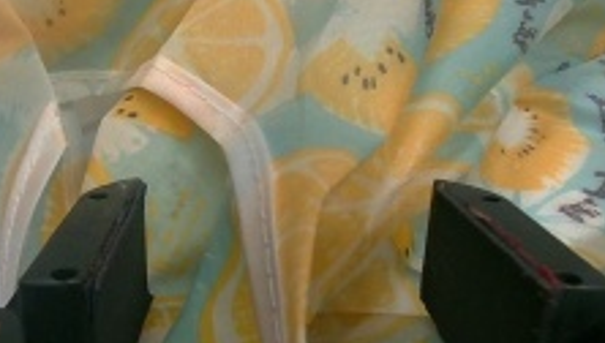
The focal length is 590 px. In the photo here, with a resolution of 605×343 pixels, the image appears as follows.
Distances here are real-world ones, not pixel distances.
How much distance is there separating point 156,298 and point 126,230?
1.9 cm

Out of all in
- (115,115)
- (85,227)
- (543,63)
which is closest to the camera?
(85,227)

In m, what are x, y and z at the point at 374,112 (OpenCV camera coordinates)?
(0.012, -0.010, 0.101)

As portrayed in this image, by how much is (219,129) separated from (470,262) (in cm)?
4.2

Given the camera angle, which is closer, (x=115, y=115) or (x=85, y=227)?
(x=85, y=227)

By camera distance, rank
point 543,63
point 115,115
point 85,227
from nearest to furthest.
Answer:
point 85,227
point 115,115
point 543,63

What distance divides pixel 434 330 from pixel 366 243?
18 mm

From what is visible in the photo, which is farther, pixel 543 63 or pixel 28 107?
pixel 543 63

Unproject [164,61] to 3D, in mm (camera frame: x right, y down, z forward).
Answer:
(-23, -19, 99)

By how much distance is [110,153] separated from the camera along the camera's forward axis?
0.094 metres

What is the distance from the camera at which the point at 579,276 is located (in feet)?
0.246

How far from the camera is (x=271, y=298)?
0.271ft

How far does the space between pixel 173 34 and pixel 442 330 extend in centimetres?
7.0

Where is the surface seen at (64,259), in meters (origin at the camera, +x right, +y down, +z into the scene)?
(-0.029, 0.011, 0.069)

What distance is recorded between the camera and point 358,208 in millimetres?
98

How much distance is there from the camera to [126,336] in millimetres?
80

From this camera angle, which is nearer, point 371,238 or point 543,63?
point 371,238

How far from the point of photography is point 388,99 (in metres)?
0.103

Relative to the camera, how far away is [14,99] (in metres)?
0.086

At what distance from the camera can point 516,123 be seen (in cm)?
16.7

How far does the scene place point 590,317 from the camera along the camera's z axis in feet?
0.242

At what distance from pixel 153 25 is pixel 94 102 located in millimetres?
19

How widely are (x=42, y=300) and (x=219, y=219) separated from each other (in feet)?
0.124
